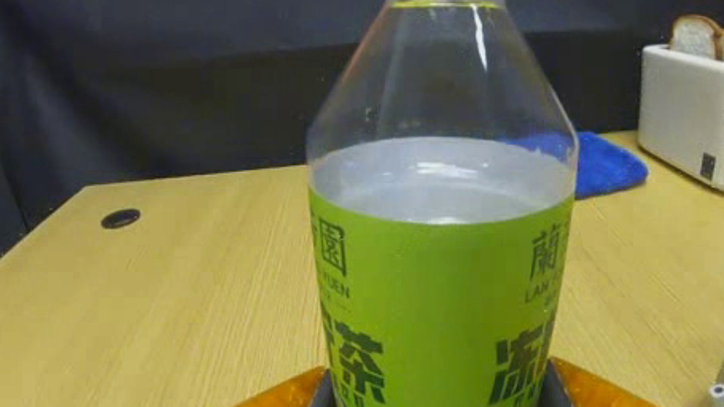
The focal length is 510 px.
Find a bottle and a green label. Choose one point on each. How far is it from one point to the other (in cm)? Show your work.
Bottle: pixel (439, 131), depth ≈ 9.0 cm
Green label: pixel (433, 290), depth ≈ 9.1 cm
Difference in the image plane ≈ 3.3 cm
Depth difference = 9.1 - 9.0 = 0.1 cm
Straight-line distance = √(difference in the image plane² + depth difference²) = √(3.3² + 0.1²) = 3.3 cm
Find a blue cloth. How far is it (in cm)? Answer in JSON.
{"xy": [610, 167], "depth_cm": 53.4}
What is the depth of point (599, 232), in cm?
42.3
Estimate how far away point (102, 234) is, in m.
0.464
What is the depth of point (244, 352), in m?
0.292
